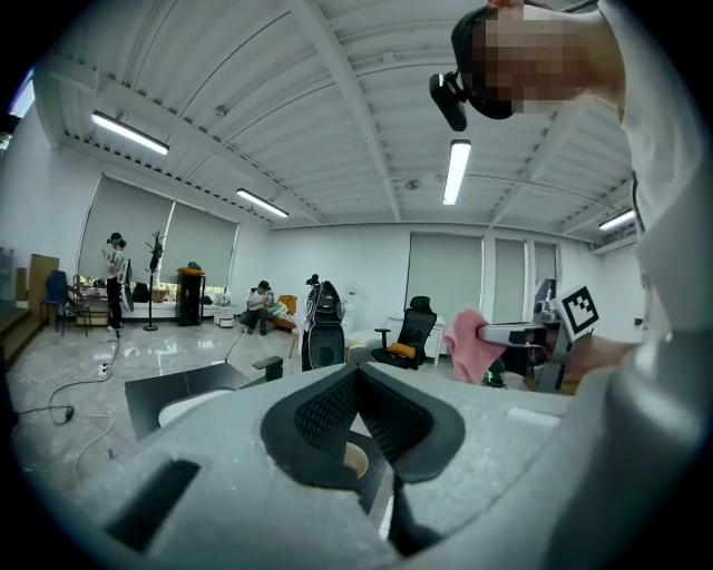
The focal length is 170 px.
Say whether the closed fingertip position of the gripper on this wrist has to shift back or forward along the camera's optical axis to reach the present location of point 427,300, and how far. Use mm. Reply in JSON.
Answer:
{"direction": "forward", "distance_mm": 1887}

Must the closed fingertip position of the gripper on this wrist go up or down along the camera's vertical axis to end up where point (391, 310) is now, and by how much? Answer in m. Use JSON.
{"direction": "down", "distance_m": 0.567}

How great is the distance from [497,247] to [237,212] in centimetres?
603.3

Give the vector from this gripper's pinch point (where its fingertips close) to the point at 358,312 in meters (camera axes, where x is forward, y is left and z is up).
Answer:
(3.374, -0.056, -0.643)

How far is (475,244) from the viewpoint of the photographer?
2.956 m

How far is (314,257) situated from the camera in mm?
4049

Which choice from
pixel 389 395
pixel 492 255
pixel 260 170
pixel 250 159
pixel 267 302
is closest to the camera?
pixel 389 395

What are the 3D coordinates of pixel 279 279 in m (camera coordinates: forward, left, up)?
(4.288, 2.042, -0.020)

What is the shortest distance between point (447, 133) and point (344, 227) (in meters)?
2.896

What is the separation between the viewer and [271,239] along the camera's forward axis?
457.0cm

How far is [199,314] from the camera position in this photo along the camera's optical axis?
276.9 centimetres

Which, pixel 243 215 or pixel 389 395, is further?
pixel 243 215

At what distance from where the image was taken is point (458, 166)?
4.727ft

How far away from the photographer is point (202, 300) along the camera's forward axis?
2868 millimetres

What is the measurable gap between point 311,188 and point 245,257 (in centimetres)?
266.6

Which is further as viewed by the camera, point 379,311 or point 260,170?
point 379,311

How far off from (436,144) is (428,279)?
93.45 inches

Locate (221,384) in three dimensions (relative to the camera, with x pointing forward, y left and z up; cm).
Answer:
(48.5, 52.0, -41.1)

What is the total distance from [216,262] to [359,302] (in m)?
3.526

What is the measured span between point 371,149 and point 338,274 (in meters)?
2.623

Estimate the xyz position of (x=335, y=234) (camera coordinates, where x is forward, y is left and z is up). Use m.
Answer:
(3.957, 0.463, 1.087)

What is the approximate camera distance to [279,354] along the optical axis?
2.376m

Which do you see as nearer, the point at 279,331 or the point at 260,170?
the point at 260,170

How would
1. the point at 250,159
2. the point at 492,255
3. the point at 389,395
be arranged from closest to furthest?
the point at 389,395 < the point at 250,159 < the point at 492,255

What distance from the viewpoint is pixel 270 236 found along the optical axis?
15.192 feet

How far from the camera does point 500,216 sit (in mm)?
2267

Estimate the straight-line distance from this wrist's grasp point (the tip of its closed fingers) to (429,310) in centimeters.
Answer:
206.2
